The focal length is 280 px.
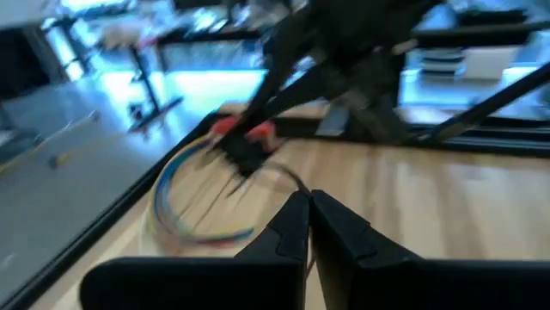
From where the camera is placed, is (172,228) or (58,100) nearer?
(172,228)

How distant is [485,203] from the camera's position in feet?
1.364

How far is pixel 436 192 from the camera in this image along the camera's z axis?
17.61 inches

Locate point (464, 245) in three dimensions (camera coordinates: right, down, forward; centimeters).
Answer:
(24.6, 11.5, 36.2)

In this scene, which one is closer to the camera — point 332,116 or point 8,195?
point 332,116

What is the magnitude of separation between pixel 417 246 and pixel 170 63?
4205 millimetres

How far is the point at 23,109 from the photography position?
3553 mm

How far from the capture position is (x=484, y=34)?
0.772 m

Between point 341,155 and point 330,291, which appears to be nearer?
point 330,291

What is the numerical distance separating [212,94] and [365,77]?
340.2 centimetres

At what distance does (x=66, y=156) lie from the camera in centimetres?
248.1

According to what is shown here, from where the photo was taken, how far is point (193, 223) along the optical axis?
1.478 ft

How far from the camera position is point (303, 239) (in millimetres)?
66

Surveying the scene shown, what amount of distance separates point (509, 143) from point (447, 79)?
271.4cm

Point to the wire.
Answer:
(295, 179)

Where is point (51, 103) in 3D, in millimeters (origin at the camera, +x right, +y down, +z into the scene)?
(-3012, -722, 3675)

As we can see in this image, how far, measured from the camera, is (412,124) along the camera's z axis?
1.949 feet

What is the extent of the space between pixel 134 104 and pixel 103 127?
0.404m
